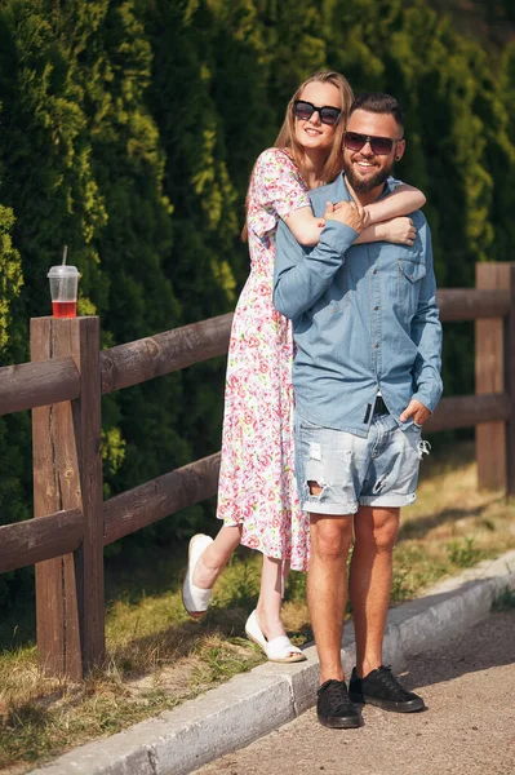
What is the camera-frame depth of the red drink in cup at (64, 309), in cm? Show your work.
Opposite edges: (52, 309), (77, 310)
Physical size across the line of sight: about 8.5 cm
Apparent size = sqrt((77 - 52)^2 + (310 - 309)^2) = 25 px
Focal length: about 2000 px
Distance = focal length * physical size / apparent size = 2000 * 8.5 / 25 = 680.0 cm
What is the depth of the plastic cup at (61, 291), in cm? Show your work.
Opposite edges: (63, 264), (63, 318)
Physical size across the line of sight: about 18.1 cm
Apparent size = 318 - 264 = 54 px
Distance = focal length * physical size / apparent size = 2000 * 18.1 / 54 = 670.4 cm
